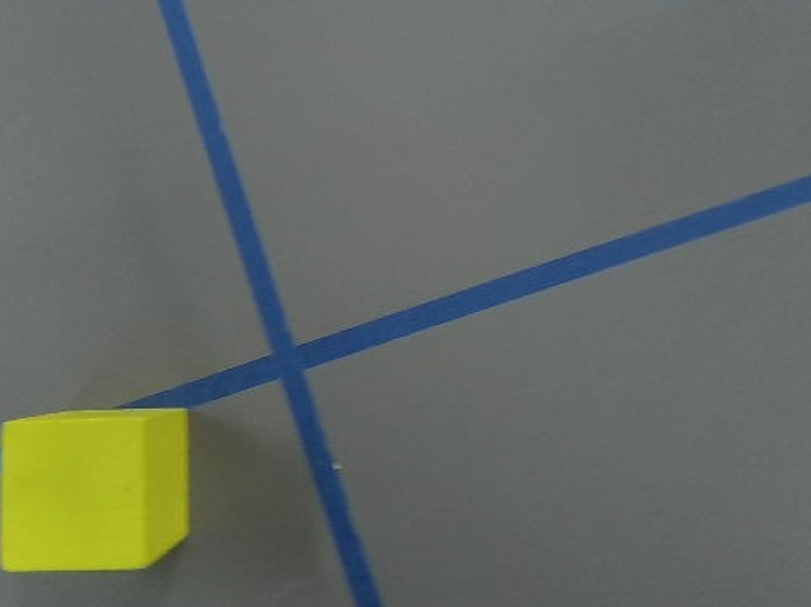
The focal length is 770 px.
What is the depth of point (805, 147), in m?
0.320
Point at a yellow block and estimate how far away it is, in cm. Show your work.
Position in the image: (94, 482)
Edge pixels: (1, 491), (188, 488)
Size in the image = √((188 − 1)² + (491 − 488)²) = 187 px
True size ≈ 7.0 cm
Distance from the camera = focal length × true size ÷ size in the image = 770 × 7.0 ÷ 187 = 28.8 cm
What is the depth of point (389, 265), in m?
0.325
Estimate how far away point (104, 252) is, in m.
0.333
